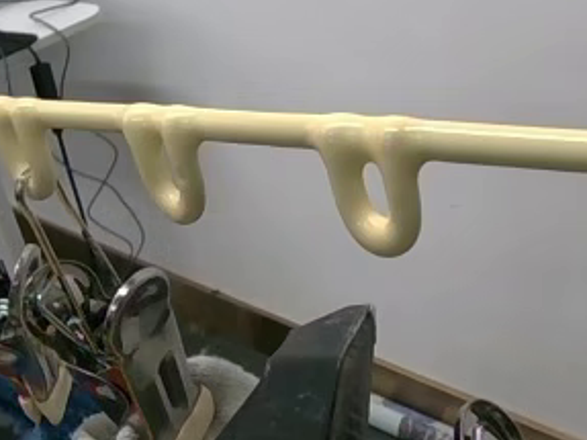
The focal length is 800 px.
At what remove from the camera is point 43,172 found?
16.5 cm

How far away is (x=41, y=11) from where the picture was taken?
1151 mm

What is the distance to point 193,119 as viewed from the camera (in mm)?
120

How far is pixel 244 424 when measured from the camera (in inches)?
2.97

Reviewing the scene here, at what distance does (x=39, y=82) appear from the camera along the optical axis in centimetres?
106.1

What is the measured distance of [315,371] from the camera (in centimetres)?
8.1
